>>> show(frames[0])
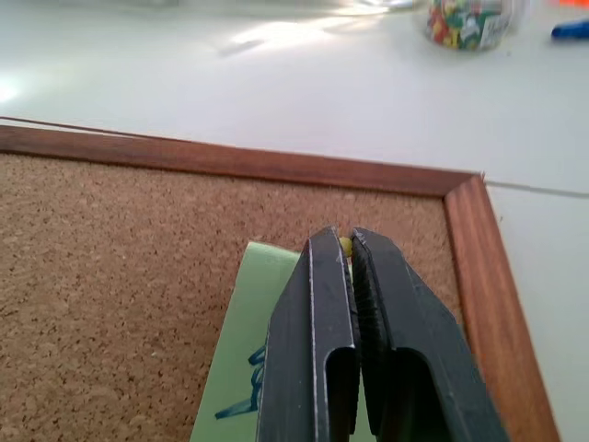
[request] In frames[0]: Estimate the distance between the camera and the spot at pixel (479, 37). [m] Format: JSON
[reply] {"estimate_m": 0.266}
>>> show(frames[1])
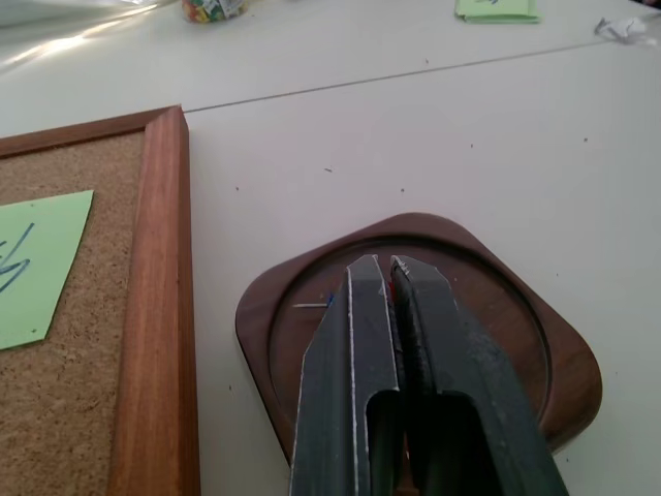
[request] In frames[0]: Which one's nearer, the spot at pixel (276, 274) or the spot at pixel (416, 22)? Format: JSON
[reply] {"estimate": "spot at pixel (276, 274)"}
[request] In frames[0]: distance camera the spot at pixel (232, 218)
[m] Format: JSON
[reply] {"estimate_m": 0.140}
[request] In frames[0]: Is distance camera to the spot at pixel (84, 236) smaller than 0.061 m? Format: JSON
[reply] {"estimate": false}
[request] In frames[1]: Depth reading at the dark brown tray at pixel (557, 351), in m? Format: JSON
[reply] {"estimate_m": 0.114}
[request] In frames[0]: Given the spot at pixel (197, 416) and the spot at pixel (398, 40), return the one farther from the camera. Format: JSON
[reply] {"estimate": "spot at pixel (398, 40)"}
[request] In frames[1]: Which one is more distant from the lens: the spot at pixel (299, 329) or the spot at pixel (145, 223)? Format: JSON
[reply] {"estimate": "spot at pixel (145, 223)"}
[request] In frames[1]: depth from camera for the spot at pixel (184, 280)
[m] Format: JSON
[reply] {"estimate_m": 0.144}
